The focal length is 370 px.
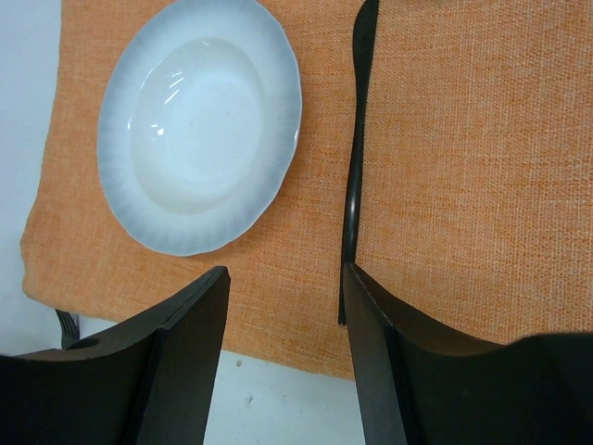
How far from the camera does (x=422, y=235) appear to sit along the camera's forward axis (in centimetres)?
21.1

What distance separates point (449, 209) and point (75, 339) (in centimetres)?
36.2

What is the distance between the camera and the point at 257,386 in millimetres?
263

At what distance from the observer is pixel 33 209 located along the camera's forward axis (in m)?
0.35

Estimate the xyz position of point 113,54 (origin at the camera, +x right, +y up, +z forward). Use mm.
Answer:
(-172, 159, 338)

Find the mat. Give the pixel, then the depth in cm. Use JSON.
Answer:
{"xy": [445, 167], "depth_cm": 20.9}

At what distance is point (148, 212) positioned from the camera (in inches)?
10.54

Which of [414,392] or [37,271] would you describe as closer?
[414,392]

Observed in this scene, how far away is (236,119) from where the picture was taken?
0.871 ft

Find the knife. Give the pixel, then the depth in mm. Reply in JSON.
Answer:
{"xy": [357, 139], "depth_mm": 231}

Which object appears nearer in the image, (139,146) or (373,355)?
(373,355)

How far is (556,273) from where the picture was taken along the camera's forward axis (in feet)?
0.58

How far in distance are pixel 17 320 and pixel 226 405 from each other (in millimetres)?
293

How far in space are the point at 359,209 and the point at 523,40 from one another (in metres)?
0.13

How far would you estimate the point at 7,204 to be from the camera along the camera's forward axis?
42.5cm

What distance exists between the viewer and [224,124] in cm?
27.0

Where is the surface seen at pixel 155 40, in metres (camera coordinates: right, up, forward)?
(-0.106, 0.137, 0.269)

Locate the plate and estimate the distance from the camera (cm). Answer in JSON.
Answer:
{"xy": [199, 120], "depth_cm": 28.0}

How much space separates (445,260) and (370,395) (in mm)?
129

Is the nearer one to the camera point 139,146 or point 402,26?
point 402,26
